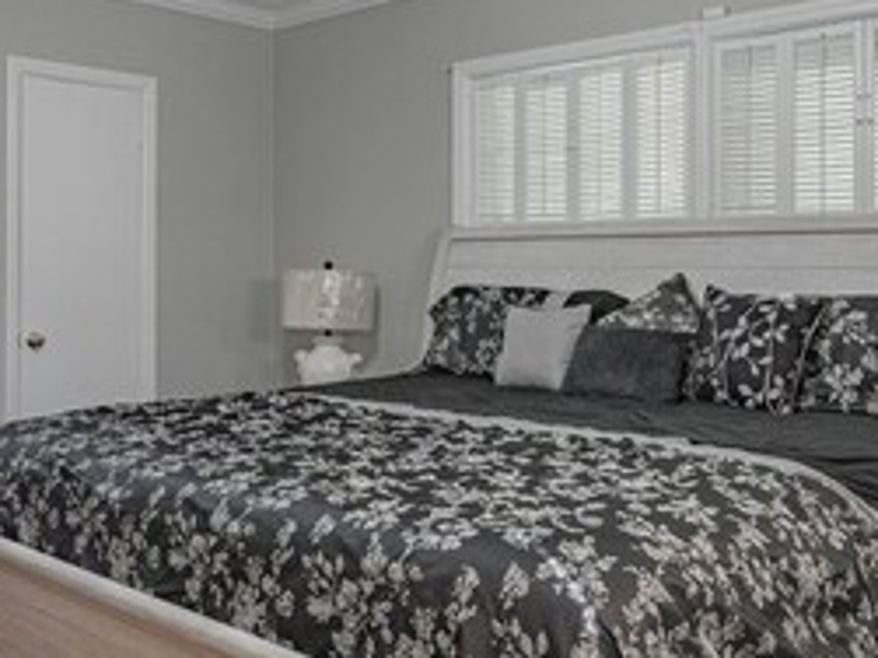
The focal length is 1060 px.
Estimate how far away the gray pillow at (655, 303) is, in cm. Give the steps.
Edges: (597, 320), (697, 331)
Physical size: about 34.0 cm
Size in pixels = sqrt((697 - 597)^2 + (331 - 320)^2) = 101 px
Distance = focal length * physical size / size in pixels = 1060 * 34.0 / 101 = 356.8 cm
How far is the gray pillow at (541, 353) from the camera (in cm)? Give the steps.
Edges: (504, 322), (589, 322)
Physical size: about 29.5 cm
Size in pixels = 589 - 504 = 85 px
Distance = focal length * physical size / size in pixels = 1060 * 29.5 / 85 = 367.9 cm
